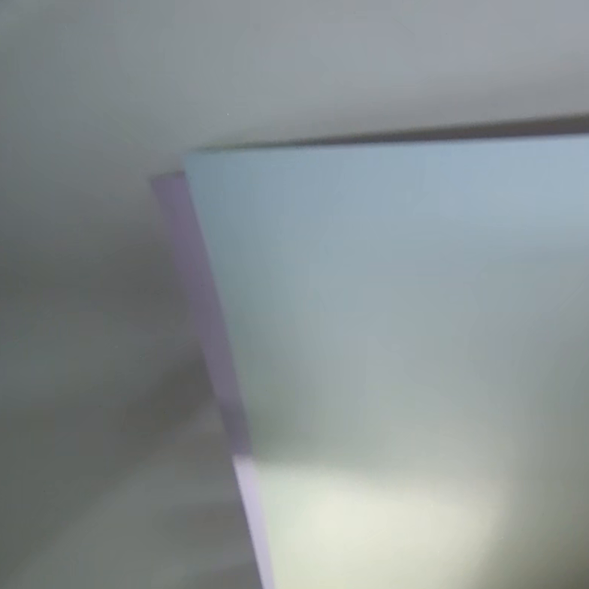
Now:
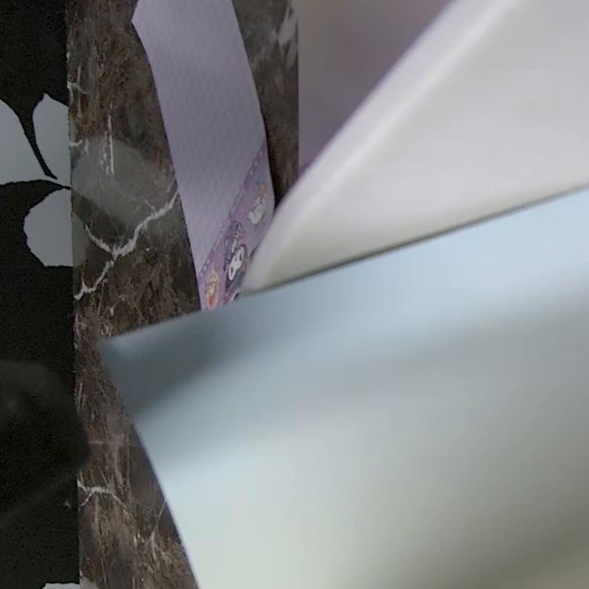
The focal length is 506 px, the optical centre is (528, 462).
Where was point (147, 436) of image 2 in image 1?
moved
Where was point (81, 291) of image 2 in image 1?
out of view
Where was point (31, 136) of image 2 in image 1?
out of view
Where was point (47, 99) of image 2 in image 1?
out of view
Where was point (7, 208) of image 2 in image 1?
out of view
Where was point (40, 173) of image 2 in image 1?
out of view
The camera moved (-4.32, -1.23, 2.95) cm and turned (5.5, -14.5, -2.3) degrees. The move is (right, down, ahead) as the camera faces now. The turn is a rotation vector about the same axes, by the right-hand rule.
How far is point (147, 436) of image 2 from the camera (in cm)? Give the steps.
Same point in image 1: it moved, so can't triangulate
Estimated depth ≈ 7.8 cm
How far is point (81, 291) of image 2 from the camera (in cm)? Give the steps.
Same point in image 1: out of view, so can't triangulate
Estimated depth ≈ 43.8 cm
